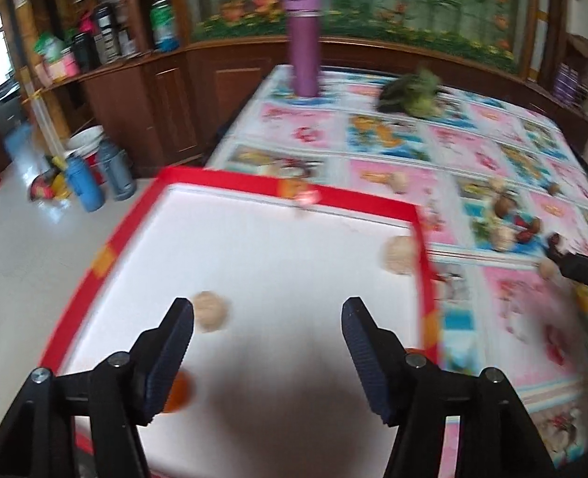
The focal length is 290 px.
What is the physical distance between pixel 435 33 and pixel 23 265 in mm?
2496

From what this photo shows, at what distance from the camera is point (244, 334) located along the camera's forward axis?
19.1cm

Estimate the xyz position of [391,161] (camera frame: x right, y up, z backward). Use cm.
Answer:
(12.9, 10.0, -35.3)

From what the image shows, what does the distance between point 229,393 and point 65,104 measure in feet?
6.788

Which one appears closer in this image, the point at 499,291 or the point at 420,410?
the point at 420,410

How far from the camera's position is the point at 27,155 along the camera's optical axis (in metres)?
1.981

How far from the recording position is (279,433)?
0.147 metres

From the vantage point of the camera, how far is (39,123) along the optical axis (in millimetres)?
1201

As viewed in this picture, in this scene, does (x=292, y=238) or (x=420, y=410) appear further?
(x=292, y=238)

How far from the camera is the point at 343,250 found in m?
0.249

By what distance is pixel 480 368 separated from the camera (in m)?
0.177

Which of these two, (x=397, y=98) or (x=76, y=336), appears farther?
(x=397, y=98)

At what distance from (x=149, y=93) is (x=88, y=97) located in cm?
41.7

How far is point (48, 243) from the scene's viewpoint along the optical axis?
119.7 centimetres

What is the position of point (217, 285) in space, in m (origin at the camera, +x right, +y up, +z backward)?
(-0.059, -0.036, -0.216)

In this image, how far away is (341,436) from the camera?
147 millimetres

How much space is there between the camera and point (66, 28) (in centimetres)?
102.2

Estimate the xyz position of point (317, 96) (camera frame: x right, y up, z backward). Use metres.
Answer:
(0.049, 0.269, -0.501)

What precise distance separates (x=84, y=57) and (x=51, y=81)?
1.225 feet

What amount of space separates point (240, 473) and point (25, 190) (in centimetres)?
264.3

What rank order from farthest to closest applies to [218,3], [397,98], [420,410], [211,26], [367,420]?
[211,26] > [218,3] > [397,98] > [367,420] > [420,410]

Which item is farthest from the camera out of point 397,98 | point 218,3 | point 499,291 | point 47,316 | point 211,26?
point 211,26

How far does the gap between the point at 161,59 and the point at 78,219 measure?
39.96 inches
